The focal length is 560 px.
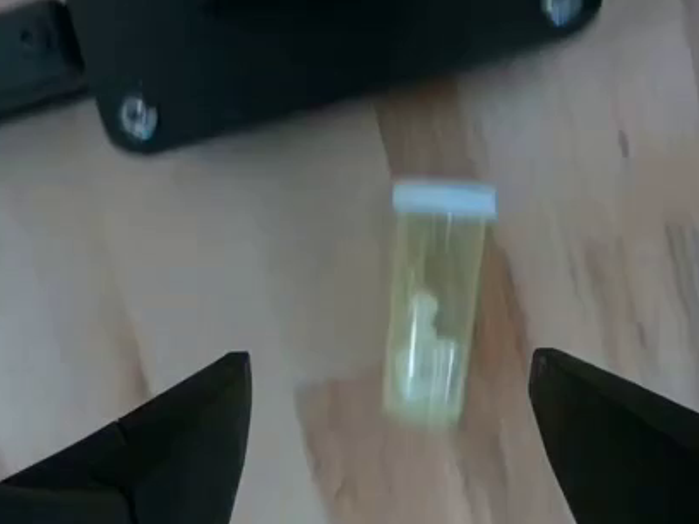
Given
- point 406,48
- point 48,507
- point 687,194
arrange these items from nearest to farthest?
point 48,507 < point 406,48 < point 687,194

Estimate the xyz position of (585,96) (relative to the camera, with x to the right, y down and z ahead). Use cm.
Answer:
(6.6, -4.6, 15.6)

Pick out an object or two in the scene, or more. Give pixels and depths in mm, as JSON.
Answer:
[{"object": "pale bottle", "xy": [437, 302], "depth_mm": 164}]

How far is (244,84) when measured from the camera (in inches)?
5.55

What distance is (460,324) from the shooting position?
0.164 metres

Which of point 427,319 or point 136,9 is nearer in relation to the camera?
point 136,9

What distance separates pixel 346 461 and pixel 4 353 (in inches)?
4.53

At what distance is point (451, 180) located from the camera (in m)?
0.161

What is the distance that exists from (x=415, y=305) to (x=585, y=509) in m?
0.084

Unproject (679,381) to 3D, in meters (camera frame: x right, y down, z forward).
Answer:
(0.096, 0.035, 0.161)

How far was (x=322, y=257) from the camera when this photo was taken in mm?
165

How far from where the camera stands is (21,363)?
174 mm

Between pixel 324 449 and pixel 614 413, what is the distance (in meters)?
0.108

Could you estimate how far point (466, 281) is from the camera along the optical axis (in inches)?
6.40

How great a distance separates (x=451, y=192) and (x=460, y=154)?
0.039 ft

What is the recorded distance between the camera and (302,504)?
6.75 inches

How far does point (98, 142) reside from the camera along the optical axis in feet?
0.548

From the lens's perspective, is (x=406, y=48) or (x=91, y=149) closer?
(x=406, y=48)
